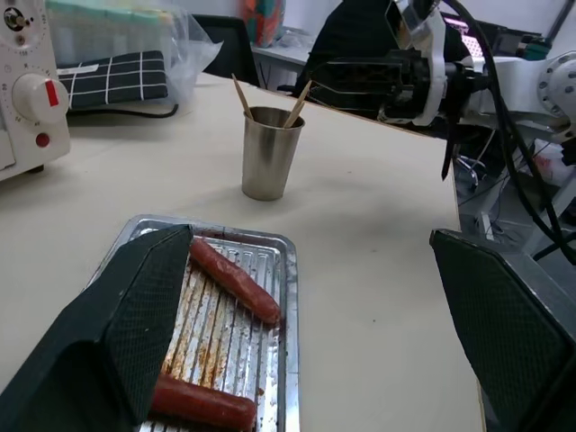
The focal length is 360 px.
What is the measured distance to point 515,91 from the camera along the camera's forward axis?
0.312 meters

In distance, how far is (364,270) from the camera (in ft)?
1.000

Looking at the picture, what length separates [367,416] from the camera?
197 millimetres

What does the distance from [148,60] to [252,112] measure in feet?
0.773

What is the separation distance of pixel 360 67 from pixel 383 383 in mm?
241

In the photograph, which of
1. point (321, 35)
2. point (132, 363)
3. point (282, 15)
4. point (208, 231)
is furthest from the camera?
point (282, 15)

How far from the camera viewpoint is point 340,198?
16.16 inches

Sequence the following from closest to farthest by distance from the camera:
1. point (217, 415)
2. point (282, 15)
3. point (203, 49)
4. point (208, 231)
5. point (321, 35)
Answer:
1. point (217, 415)
2. point (208, 231)
3. point (203, 49)
4. point (321, 35)
5. point (282, 15)

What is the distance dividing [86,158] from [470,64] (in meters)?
0.397

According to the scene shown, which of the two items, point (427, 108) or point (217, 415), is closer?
point (217, 415)

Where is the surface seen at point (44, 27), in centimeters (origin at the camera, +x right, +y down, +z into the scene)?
(-19.5, -15.5, 28.4)

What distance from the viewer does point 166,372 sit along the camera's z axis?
0.195m

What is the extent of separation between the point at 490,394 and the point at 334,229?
28.2cm

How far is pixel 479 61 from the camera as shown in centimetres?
32.5

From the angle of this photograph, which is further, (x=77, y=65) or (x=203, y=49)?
(x=203, y=49)

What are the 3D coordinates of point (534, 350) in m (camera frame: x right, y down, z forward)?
(0.044, 0.024, 0.062)

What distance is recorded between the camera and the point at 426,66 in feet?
0.998

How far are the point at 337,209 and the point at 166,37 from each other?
1.260 feet

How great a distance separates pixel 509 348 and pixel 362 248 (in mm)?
266

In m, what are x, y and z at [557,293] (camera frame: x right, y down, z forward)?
(0.049, 0.014, 0.063)

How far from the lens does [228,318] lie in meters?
0.232

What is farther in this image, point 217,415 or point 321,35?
point 321,35

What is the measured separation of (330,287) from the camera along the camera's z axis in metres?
0.280
